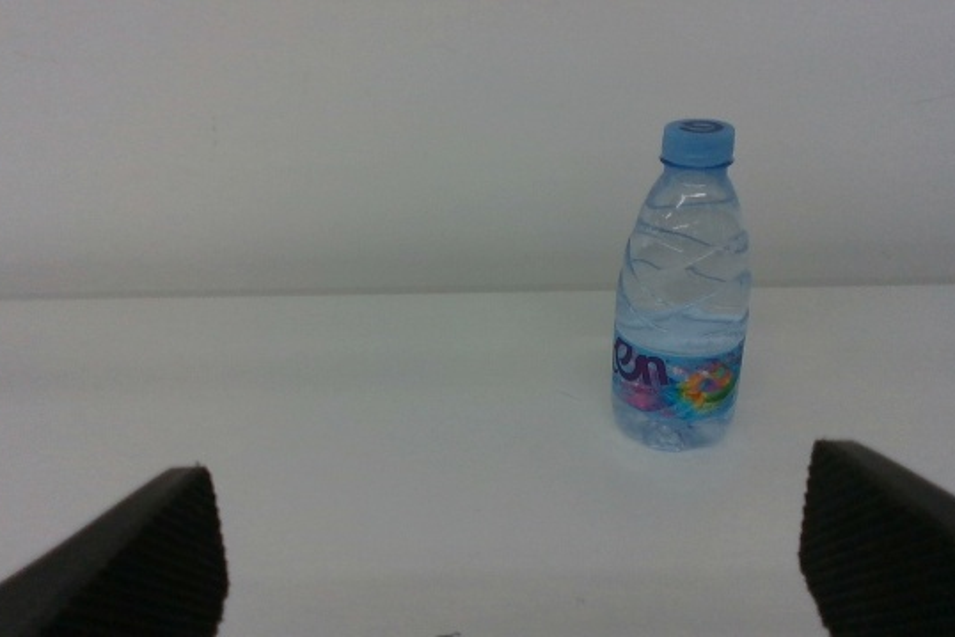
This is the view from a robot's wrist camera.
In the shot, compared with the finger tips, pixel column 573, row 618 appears lower.
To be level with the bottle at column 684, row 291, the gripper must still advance 25.7cm.
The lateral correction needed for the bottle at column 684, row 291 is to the right.
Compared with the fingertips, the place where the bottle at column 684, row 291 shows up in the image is higher.
